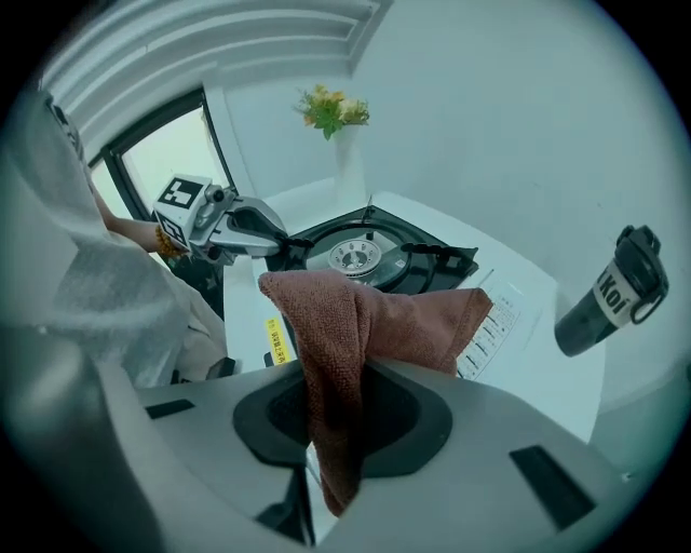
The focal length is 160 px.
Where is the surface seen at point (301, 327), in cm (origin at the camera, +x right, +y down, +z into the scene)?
(-2.1, 2.6, 7.7)

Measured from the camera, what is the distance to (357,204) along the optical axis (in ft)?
1.544

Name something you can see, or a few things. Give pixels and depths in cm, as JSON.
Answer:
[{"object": "stove", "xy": [371, 258], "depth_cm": 19.8}, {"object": "cloth", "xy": [362, 324], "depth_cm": 8.7}]

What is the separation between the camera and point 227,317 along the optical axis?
10.40 inches

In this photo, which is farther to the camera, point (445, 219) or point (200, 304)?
point (445, 219)

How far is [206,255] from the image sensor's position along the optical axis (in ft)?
0.661

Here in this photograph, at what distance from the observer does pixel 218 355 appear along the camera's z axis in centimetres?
26.8

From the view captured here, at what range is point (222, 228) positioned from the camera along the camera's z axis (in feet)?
0.634

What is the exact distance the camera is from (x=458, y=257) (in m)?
0.164

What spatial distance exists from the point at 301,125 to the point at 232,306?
1.248m

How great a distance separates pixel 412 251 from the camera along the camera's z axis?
0.176m

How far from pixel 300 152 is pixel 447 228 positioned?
1.140 meters

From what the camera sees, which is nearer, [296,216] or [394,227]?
[394,227]

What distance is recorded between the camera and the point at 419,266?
17.1 cm

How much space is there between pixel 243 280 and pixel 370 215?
11.82 inches

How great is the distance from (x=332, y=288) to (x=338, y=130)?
1.275 feet

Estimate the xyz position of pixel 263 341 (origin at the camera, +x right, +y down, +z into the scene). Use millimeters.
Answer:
(-123, 103, 226)

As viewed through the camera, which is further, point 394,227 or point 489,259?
point 489,259
